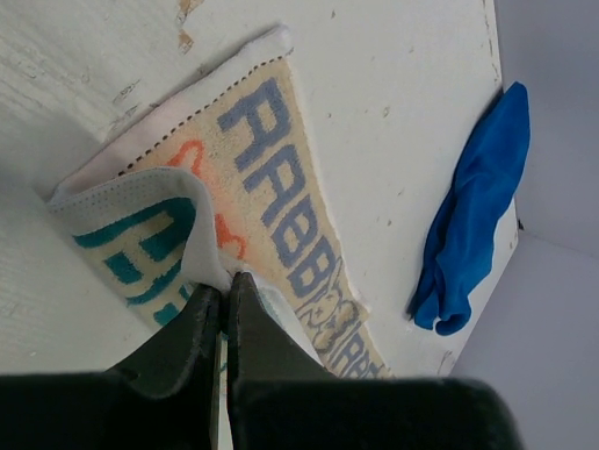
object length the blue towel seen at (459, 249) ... 26.0 centimeters.
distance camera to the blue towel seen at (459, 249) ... 45.1 centimeters.
